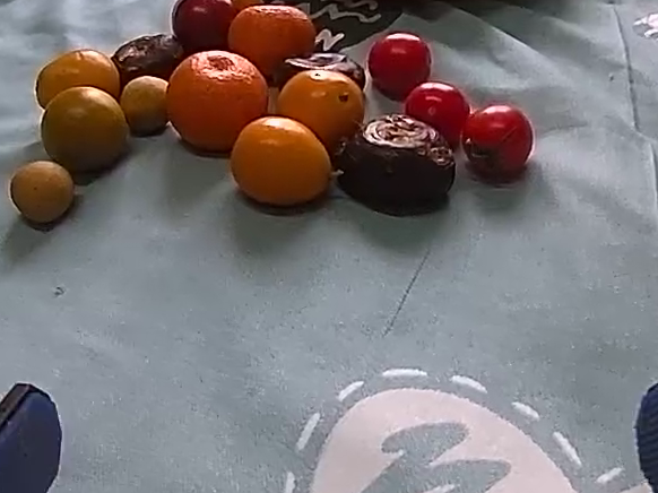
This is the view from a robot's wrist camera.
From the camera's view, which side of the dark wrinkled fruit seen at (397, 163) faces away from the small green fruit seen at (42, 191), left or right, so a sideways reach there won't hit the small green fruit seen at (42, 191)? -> Right
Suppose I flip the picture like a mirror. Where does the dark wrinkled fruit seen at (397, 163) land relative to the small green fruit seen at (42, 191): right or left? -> Left
